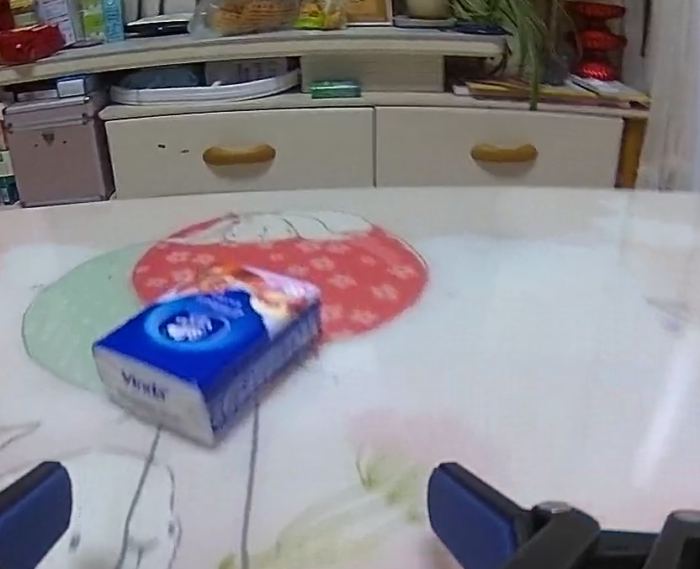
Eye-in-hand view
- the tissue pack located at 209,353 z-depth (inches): 7.0
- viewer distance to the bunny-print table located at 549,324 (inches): 9.2
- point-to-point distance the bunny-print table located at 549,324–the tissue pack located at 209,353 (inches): 5.2
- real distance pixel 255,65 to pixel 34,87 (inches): 16.7
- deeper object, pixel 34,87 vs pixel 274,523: pixel 34,87
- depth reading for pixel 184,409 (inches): 6.9
